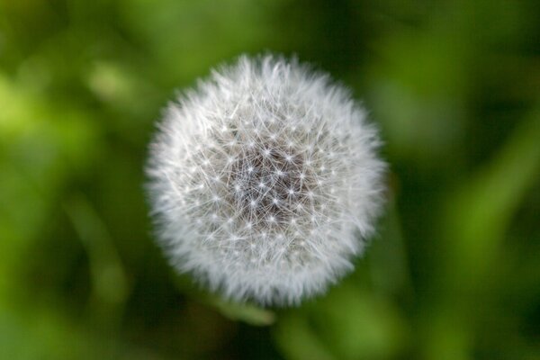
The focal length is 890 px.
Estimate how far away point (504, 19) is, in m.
0.210
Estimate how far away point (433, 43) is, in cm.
21.4
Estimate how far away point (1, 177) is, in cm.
21.0
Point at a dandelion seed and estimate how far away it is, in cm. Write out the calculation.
Position in the image: (265, 182)
Endpoints: (255, 299), (276, 58)
Apparent span = √((276 - 255)² + (299 - 58)²) = 242 px
Real span ≈ 4.4 cm
Depth = focal length × real span / apparent span = 890 × 4.4 / 242 = 16.2 cm
